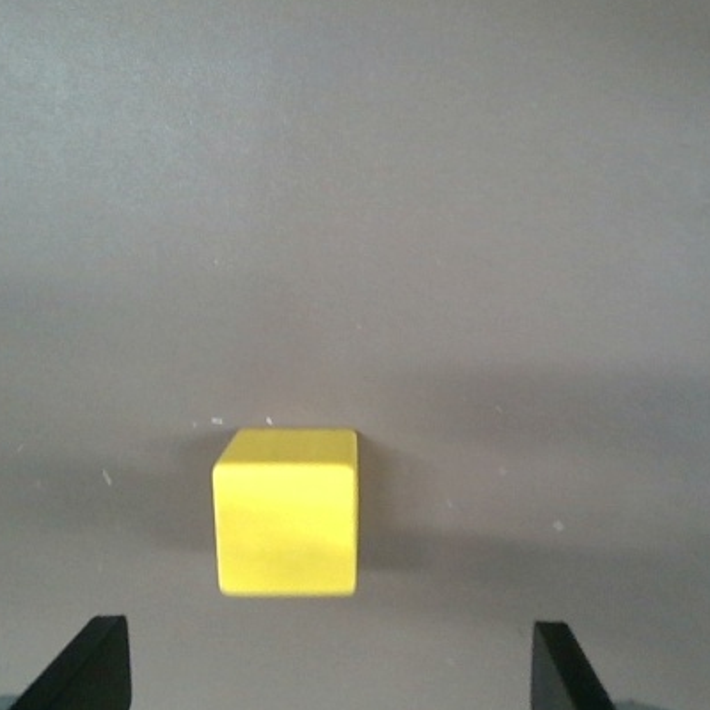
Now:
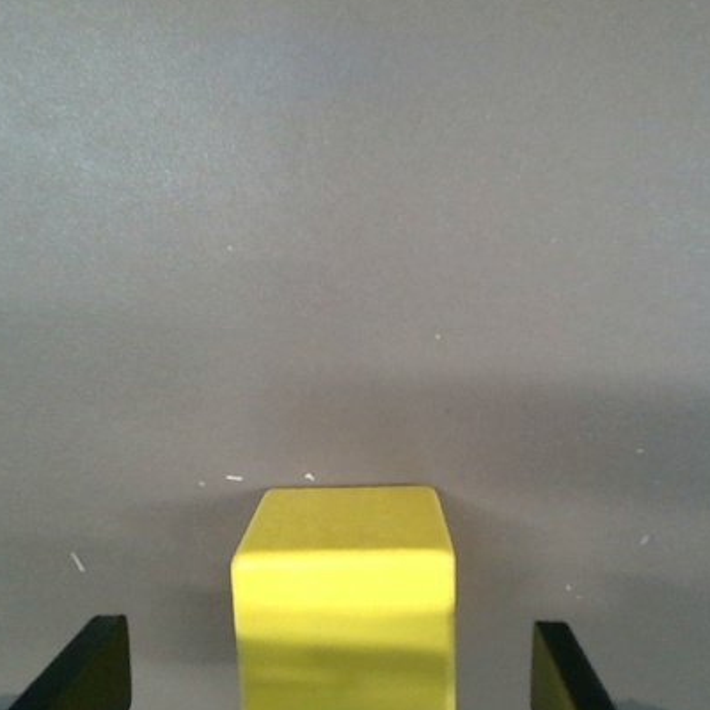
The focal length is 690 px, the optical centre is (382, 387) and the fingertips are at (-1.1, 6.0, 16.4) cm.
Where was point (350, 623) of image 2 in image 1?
[289, 509]
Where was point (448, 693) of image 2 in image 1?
[352, 556]
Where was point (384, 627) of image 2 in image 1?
[311, 513]
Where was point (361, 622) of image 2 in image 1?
[297, 510]
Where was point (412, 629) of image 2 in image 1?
[329, 515]
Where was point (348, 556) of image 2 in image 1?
[288, 468]
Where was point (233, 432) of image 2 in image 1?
[216, 389]
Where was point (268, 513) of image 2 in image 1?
[238, 444]
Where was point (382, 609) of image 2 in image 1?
[309, 501]
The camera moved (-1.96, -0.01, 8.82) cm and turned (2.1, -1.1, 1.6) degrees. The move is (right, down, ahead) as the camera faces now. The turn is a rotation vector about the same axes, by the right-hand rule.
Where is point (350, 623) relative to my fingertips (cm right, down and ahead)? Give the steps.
Same point in image 1: (289, 509)
Lens distortion: small
With the camera's turn undone = (289, 509) rotated by (-2.1, 1.1, -1.6) degrees = (306, 537)
Disparity in y = 537 - 623 = -86 px
Pixels from centre = 537 - 387 = 150 px
Depth = (focal length * move down - pixels from centre * move ahead) / disparity = (690 * (-0.01) - 150 * 8.82) / (-86) = (-6.9 - 1323) / (-86) = -1329.9 / (-86) = 15.5 cm
Right of the camera = (x - centre x) * depth / focal length = (350 - 382) * 15.5 / 690 = -0.7 cm
Down from the camera = (y - centre y) * depth / focal length = (623 - 387) * 15.5 / 690 = 5.3 cm
From the fingertips = (right, down, depth) - fingertips = (-0.7, 5.3, 15.5) - (-1.1, 6.0, 16.4) = (0.4, -0.7, -0.9) cm
Between the fingers? yes
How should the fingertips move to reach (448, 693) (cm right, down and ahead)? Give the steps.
Same point in image 1: (352, 556)
Lens distortion: small
With the camera's turn undone = (352, 556) rotated by (-2.1, 1.1, -1.6) degrees = (370, 584)
Disparity in y = 584 - 693 = -109 px
Pixels from centre = 584 - 387 = 197 px
Depth = (focal length * move down - pixels from centre * move ahead) / disparity = (690 * (-0.01) - 197 * 8.82) / (-109) = (-6.9 - 1737.54) / (-109) = -1744.44 / (-109) = 16.0 cm
Right of the camera = (x - centre x) * depth / focal length = (448 - 382) * 16.0 / 690 = 1.5 cm
Down from the camera = (y - centre y) * depth / focal length = (693 - 387) * 16.0 / 690 = 7.1 cm
From the fingertips = (right, down, depth) - fingertips = (1.5, 7.1, 16.0) - (-1.1, 6.0, 16.4) = (2.6, 1.1, -0.4) cm
Between the fingers? maybe
